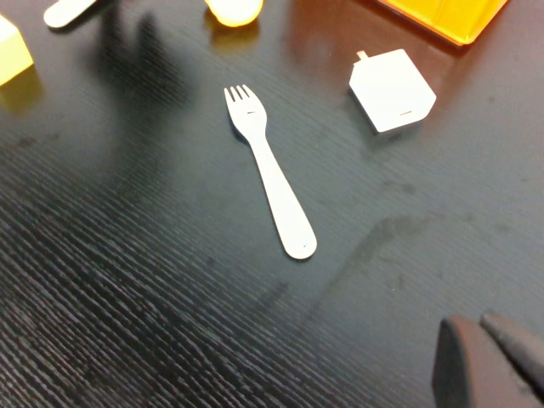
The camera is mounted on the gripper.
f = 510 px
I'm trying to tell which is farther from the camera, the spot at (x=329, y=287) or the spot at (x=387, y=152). the spot at (x=387, y=152)
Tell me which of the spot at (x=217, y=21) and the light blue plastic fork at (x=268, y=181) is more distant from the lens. the spot at (x=217, y=21)
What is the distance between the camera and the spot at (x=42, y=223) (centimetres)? 34.6 centimetres
